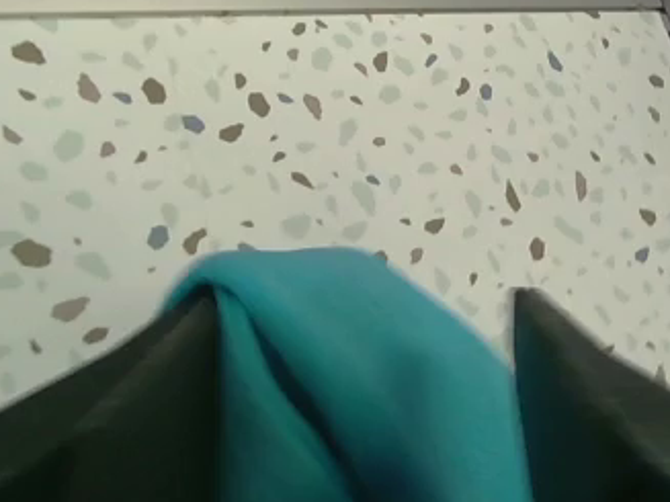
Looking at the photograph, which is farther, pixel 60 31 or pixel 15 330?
pixel 60 31

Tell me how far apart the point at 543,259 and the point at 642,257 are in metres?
0.106

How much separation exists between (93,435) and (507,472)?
9.1cm

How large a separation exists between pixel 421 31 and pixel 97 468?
58.6 centimetres

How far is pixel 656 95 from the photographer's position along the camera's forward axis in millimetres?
724

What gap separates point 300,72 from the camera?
57.3 cm

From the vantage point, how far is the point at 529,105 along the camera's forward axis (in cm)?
65.4

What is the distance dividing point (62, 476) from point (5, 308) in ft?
1.344

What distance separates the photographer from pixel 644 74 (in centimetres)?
72.5

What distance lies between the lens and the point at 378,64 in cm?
60.2

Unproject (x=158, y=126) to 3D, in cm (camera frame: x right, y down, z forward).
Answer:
(-11.2, -8.1, 52.0)

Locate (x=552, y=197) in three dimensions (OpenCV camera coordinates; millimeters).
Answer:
(176, -43, 634)

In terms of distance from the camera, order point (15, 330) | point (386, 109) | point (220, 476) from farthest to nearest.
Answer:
point (386, 109) → point (15, 330) → point (220, 476)

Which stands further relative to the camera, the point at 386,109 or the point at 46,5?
the point at 386,109

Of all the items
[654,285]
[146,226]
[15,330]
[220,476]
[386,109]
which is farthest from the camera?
[654,285]

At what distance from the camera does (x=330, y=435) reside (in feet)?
0.488

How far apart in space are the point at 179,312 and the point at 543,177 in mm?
549

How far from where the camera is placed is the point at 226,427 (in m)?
0.142

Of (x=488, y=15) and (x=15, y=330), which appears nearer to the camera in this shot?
(x=15, y=330)

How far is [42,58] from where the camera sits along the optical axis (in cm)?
50.2

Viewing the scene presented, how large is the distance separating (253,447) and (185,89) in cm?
42.3

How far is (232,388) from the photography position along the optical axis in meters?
0.143

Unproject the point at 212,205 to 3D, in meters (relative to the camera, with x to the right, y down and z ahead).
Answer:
(-0.077, -0.030, 0.520)
